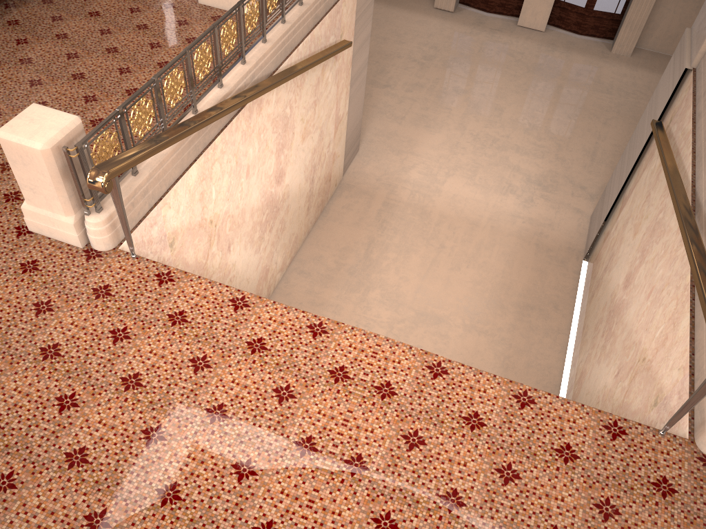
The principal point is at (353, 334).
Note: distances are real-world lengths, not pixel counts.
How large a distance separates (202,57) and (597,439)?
4054 millimetres

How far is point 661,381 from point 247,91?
406cm

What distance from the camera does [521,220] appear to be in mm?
9439

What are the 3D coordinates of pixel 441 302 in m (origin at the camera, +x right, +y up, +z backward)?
(1.20, 0.43, -8.26)

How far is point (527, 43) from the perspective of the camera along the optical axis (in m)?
13.0

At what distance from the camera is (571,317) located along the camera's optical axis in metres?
8.28

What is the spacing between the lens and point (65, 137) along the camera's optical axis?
3816 millimetres

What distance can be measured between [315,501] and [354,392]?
737 millimetres

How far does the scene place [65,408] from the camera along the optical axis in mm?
3513

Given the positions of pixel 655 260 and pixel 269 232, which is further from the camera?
pixel 269 232

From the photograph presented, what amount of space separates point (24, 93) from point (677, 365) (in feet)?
19.1

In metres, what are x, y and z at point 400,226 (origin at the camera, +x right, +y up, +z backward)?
(0.71, 1.61, -9.13)

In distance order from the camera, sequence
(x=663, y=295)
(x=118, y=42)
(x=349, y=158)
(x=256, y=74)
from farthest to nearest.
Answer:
(x=349, y=158) > (x=118, y=42) > (x=256, y=74) > (x=663, y=295)

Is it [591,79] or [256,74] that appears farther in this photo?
[591,79]

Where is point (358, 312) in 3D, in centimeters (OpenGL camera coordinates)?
(8, 29, -804)

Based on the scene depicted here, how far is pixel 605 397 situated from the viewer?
5.77 metres

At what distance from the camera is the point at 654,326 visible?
5048 mm

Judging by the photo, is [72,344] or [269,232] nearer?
[72,344]

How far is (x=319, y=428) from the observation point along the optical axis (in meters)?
3.57

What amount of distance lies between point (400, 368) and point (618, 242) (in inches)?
190

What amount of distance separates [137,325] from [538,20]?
1273 cm

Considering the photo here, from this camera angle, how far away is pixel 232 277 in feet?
21.5

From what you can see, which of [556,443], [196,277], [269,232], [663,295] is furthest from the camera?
[269,232]
